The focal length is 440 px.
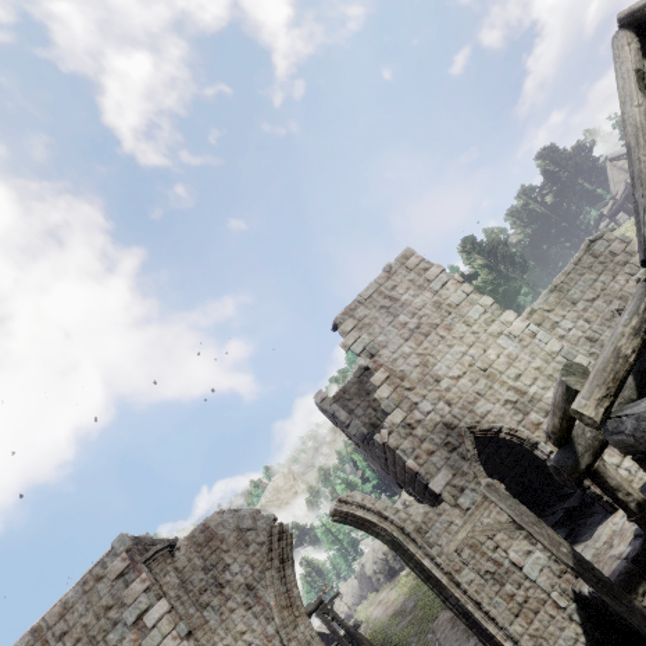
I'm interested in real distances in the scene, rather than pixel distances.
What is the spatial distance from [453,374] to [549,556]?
17.5 ft

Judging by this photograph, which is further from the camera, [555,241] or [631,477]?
[555,241]

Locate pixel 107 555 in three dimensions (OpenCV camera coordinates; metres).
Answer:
(-6.11, 6.60, 12.69)

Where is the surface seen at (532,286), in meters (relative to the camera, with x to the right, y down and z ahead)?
(22.89, -3.92, 48.23)

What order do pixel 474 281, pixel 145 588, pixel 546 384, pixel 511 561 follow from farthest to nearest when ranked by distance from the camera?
pixel 474 281 > pixel 546 384 > pixel 145 588 > pixel 511 561

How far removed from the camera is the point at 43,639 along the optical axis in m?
12.0

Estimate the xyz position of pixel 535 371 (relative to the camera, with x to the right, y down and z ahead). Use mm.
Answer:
(6492, 1483, 13502)

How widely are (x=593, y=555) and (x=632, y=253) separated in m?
10.6

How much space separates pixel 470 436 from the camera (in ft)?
42.3

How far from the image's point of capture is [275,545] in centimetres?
1234

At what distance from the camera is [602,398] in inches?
231

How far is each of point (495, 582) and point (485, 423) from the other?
13.4 feet

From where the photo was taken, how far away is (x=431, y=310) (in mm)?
15063

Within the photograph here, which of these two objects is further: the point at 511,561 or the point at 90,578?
the point at 90,578

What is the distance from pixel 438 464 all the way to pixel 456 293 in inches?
226

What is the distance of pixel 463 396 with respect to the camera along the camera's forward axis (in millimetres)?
13517

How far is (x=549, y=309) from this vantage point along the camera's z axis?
15576mm

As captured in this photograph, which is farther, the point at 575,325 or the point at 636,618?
the point at 575,325

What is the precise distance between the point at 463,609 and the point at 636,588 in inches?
160

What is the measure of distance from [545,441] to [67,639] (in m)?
14.1

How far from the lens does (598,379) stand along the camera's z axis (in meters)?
6.00

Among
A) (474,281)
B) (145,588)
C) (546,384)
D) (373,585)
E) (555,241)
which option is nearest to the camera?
(145,588)

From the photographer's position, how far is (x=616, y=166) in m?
48.3
